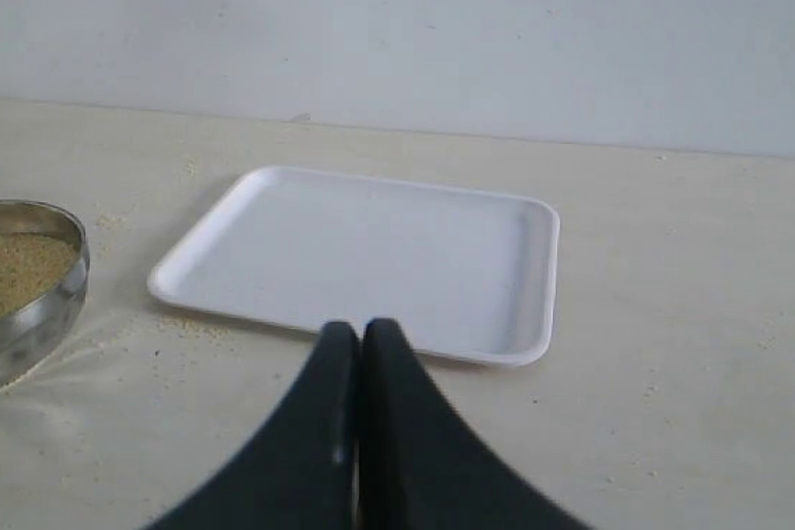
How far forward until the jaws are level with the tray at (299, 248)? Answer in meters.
Approximately 0.371 m.
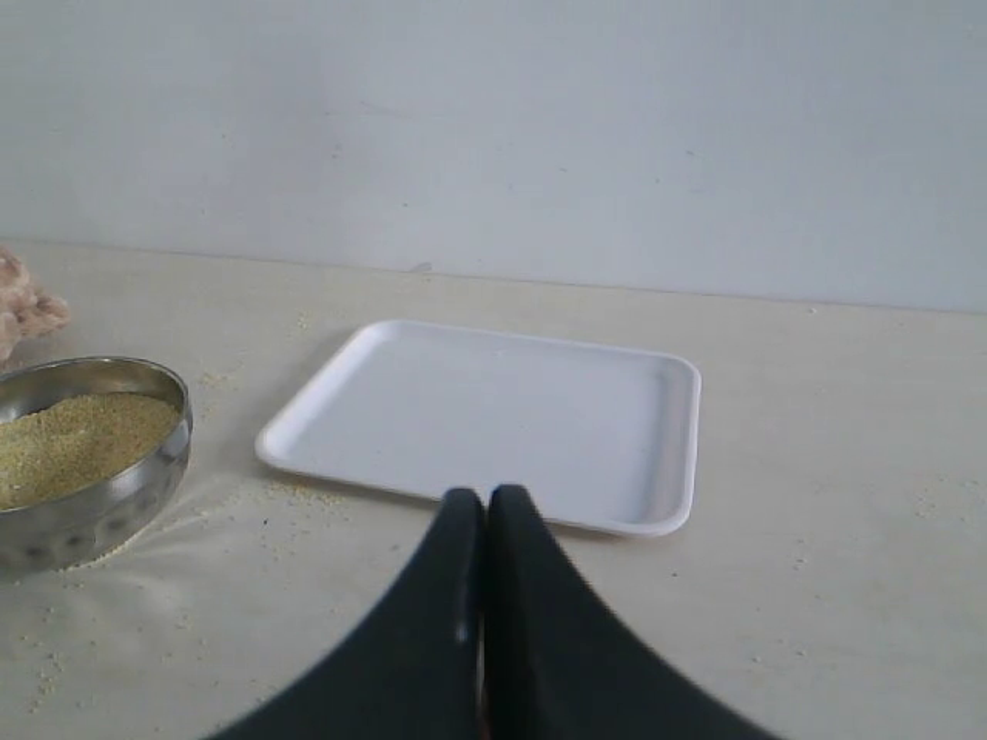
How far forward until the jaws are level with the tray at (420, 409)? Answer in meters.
Approximately 0.371 m.
